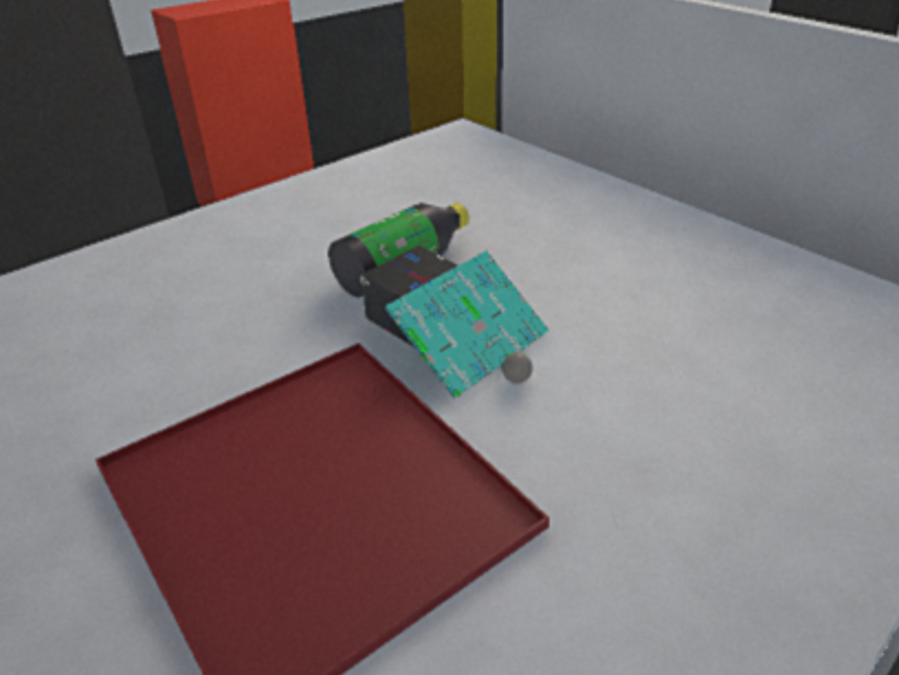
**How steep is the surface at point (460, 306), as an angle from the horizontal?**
Roughly 35°.

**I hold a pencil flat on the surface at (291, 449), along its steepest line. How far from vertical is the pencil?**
Roughly 90°.

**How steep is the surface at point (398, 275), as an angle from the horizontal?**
Roughly 0°.

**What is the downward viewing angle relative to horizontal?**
Roughly 37°.

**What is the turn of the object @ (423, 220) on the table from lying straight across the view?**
Roughly 45°.

